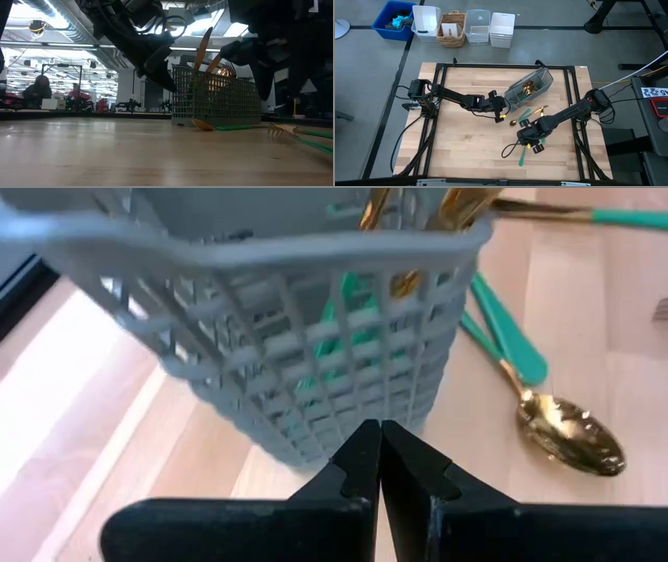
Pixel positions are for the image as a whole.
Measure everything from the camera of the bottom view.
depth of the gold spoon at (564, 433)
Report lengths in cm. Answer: 16.7 cm
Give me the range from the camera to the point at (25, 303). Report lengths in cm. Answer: 28.0 cm
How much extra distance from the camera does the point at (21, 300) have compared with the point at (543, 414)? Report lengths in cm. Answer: 10.1 cm
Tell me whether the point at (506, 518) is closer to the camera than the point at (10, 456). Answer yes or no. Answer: yes
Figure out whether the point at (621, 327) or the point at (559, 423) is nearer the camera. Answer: the point at (559, 423)
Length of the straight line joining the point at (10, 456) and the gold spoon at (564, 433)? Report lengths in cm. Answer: 32.9 cm
